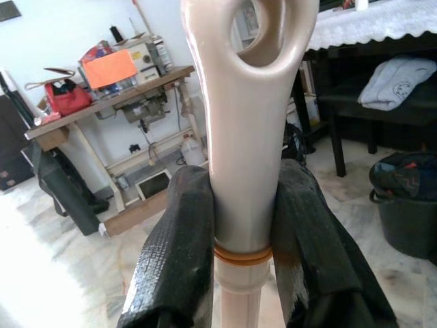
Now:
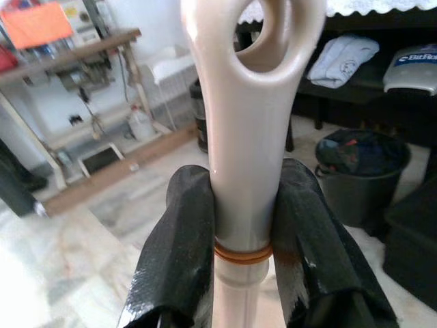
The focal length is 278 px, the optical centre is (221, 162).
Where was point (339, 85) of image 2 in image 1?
[392, 107]
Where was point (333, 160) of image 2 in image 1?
[390, 184]
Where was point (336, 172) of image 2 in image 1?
[395, 197]
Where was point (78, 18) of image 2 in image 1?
[141, 60]
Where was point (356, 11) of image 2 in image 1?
[407, 34]
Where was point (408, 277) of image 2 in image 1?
out of view
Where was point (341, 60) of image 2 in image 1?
[393, 82]
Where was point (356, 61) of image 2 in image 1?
[411, 82]
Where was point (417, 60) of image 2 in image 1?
out of view
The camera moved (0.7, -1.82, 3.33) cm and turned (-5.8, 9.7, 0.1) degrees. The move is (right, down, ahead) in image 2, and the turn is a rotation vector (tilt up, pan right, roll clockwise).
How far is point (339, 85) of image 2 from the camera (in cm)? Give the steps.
Same point in image 1: (392, 107)
Lens distortion: small
With the camera's turn undone = (392, 107) rotated by (5.8, -9.7, -0.1) degrees = (336, 83)
Disparity in x = 336 - 339 = -3 px, too small to triangulate
Estimated depth ~ 95.8 cm
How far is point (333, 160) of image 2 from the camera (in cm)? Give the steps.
Same point in image 1: (390, 184)
Lens distortion: small
With the camera's turn undone = (390, 184) rotated by (5.8, -9.7, -0.1) degrees = (331, 155)
Disparity in y = 155 - 160 = -5 px, too small to triangulate
Estimated depth ~ 92.6 cm
